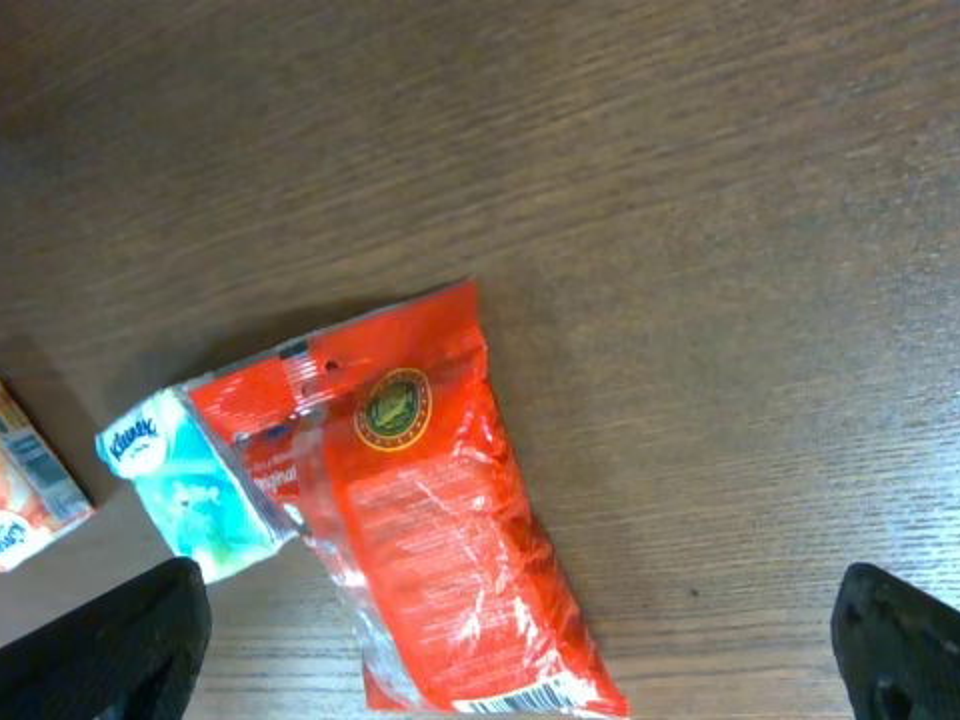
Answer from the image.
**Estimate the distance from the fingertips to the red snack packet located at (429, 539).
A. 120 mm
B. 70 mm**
A. 120 mm

